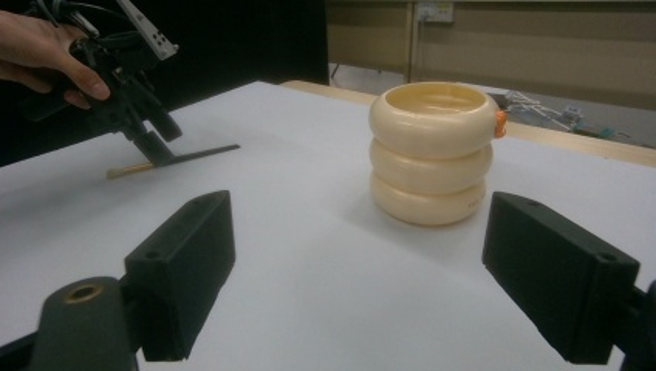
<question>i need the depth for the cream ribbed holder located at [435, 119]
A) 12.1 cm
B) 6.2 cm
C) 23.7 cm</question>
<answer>C)</answer>
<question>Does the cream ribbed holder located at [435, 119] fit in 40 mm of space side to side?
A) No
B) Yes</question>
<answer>A)</answer>
